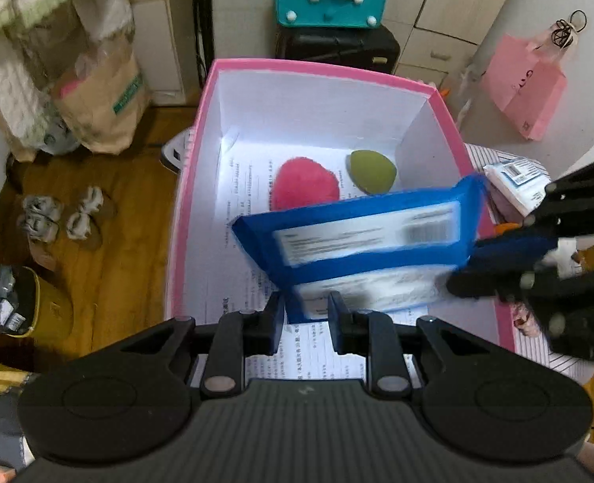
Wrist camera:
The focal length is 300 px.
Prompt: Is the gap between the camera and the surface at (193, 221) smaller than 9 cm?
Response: no

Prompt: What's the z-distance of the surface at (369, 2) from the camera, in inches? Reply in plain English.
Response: Along the camera's viewing axis, the surface at (369, 2) is 22.9 in out.

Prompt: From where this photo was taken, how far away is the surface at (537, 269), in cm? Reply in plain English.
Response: The surface at (537, 269) sits 9.4 cm from the camera.

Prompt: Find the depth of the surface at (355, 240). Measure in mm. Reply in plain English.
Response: The surface at (355, 240) sits 146 mm from the camera.

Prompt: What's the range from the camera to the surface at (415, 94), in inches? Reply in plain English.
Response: Seen from the camera, the surface at (415, 94) lies at a depth of 9.3 in.

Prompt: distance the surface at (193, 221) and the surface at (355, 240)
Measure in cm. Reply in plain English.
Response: Taking depth into account, the surface at (193, 221) and the surface at (355, 240) are 10.0 cm apart.

